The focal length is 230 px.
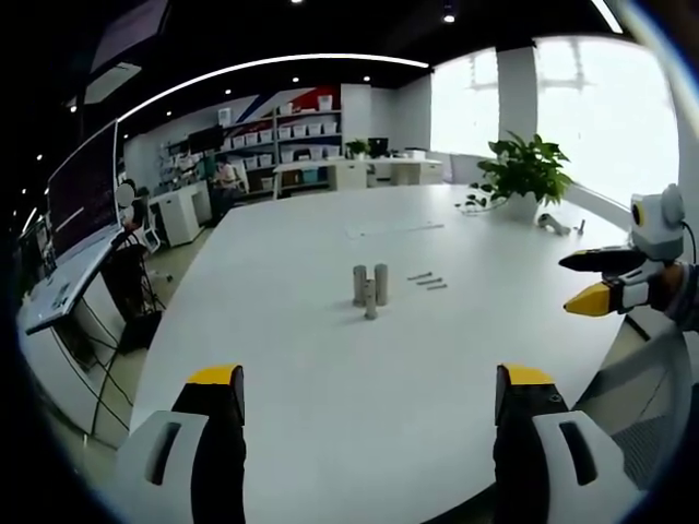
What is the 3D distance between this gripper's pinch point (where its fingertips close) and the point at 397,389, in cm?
14.3

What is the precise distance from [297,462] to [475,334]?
0.278 metres

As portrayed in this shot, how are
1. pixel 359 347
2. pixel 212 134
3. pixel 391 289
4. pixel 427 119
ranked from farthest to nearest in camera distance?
pixel 427 119 > pixel 212 134 > pixel 391 289 > pixel 359 347

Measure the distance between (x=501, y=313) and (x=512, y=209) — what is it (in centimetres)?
67.3

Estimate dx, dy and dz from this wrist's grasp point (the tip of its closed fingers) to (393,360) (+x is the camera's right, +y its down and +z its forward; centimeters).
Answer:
(3.3, 5.6, 15.2)

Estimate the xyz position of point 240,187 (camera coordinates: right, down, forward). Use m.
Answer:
(-2.400, -1.573, 3.855)

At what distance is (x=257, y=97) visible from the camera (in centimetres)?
390.9

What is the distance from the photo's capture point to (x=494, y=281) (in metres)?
0.409

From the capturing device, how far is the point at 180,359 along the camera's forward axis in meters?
0.244

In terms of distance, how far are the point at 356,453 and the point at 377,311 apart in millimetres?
215

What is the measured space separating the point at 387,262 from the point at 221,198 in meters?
3.881

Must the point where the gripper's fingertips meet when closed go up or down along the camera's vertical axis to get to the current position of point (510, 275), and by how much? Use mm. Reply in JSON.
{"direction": "up", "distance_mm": 42}

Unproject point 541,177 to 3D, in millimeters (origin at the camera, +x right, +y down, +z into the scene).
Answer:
(649, -333, 618)

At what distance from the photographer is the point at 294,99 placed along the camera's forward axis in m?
4.175

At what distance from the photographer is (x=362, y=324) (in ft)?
1.069

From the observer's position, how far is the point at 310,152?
4.581m

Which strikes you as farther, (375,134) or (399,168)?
(375,134)

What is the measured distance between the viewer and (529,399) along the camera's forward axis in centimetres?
6.2

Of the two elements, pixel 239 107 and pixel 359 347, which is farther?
pixel 239 107

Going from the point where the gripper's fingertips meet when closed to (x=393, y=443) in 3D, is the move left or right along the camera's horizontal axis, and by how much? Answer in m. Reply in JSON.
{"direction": "right", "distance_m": 0.025}

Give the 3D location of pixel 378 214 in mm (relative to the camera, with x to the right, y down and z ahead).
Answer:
(48, -180, 764)

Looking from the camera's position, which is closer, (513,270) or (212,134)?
(513,270)

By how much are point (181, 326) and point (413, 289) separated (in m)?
0.419

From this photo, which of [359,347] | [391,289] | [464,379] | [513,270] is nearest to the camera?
[464,379]

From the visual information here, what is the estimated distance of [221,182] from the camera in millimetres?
3270

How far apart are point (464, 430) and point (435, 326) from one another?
16.0cm

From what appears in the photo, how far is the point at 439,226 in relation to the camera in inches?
26.26
